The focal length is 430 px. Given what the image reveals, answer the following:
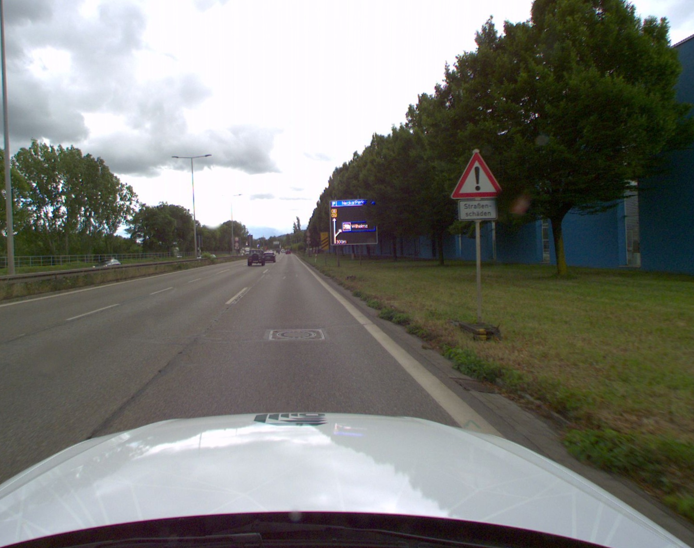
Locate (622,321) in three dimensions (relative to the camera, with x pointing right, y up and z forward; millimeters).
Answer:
(4318, -723, 7777)

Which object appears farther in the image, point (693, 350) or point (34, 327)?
point (34, 327)

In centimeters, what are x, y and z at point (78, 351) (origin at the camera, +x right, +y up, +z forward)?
(-418, -120, 624)

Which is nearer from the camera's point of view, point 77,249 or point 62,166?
point 62,166

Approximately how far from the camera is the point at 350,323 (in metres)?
9.18

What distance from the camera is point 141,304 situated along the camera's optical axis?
12080mm

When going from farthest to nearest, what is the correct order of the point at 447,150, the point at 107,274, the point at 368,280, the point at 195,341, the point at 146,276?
the point at 146,276 → the point at 107,274 → the point at 368,280 → the point at 447,150 → the point at 195,341

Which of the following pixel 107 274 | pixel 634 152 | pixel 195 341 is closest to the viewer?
pixel 195 341

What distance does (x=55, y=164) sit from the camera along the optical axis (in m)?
52.4

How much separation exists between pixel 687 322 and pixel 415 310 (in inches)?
174

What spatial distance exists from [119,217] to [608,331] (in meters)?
79.6

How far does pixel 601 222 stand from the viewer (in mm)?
22877

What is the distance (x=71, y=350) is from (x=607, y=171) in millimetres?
15650

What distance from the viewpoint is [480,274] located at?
20.0 meters

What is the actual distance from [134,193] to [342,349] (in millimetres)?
78558

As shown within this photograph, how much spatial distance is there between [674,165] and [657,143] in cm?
363

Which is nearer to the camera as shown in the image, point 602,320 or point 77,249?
point 602,320

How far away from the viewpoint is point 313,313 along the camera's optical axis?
10600mm

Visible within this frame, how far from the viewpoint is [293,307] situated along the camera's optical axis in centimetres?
1153

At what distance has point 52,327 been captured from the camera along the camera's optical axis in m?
8.13

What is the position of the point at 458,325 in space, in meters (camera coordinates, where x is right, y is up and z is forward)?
(1.78, -0.84, 7.65)

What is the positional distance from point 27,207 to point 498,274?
199ft

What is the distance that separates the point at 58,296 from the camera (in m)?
14.1
